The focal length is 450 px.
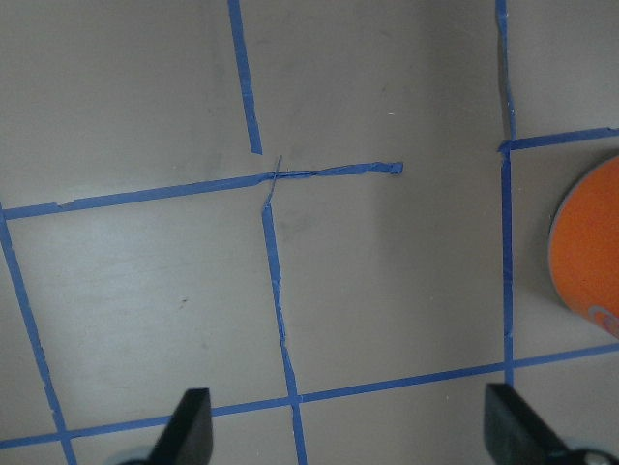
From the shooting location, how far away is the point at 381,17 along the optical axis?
1.307 ft

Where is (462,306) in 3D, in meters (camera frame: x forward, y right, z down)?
(0.471, 0.159, 0.076)

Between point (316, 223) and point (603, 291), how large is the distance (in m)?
0.254

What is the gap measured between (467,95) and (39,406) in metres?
0.527

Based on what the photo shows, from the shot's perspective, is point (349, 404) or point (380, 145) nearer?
point (380, 145)

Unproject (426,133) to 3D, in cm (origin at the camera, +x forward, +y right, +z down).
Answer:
(42.5, 10.9, -9.6)

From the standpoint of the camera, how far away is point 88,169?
0.409 m

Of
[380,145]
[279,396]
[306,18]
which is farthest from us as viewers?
[279,396]

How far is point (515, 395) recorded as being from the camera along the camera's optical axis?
0.441 ft

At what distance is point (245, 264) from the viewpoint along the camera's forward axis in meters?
0.442

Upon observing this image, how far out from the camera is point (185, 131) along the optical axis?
0.408 meters

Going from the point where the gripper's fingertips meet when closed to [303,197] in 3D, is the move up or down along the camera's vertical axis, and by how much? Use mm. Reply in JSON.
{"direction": "up", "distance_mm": 93}

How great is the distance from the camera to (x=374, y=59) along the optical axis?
40.6cm

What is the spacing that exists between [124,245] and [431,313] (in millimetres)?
316

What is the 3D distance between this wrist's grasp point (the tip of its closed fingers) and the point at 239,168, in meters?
0.296

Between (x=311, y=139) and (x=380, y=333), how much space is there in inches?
8.36

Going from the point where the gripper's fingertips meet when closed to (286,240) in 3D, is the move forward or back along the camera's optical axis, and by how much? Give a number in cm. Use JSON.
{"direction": "forward", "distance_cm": 27.9}

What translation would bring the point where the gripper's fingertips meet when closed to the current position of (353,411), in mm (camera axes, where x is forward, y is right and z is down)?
(329, 34, 135)

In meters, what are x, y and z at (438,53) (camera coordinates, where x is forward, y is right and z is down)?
(0.409, 0.117, -0.164)

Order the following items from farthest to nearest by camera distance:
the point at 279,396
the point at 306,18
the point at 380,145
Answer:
the point at 279,396
the point at 380,145
the point at 306,18

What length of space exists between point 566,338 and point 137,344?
0.455 meters

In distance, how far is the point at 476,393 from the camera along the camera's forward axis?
19.58 inches

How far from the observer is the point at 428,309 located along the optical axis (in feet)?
1.537

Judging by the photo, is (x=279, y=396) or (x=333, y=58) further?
(x=279, y=396)

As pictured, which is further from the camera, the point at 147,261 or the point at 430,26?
the point at 147,261

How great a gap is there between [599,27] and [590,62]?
3.1 cm

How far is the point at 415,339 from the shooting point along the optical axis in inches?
18.72
